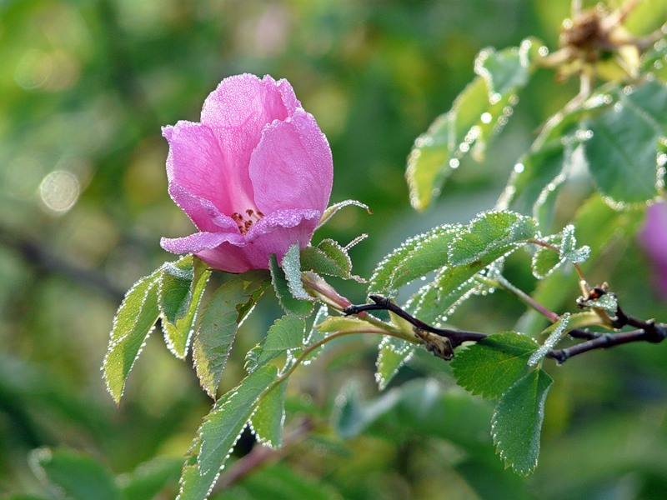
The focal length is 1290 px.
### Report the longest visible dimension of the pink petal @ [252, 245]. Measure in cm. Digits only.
2.7

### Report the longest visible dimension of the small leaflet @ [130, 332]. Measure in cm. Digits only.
2.4

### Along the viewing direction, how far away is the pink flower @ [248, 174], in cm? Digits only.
23.3

